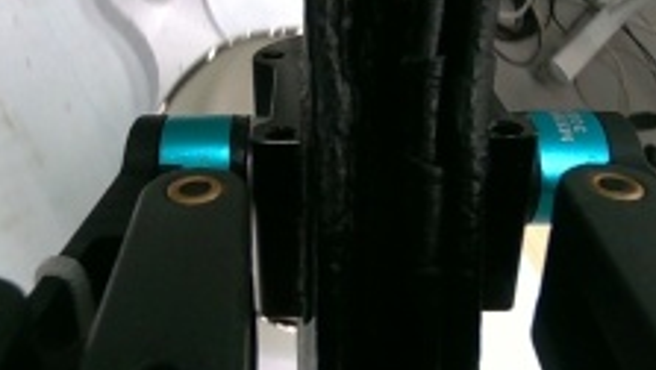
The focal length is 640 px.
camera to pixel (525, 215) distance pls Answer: 0.092 m.
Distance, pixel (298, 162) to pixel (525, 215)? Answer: 0.033 m.
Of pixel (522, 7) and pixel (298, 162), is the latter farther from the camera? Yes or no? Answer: No.
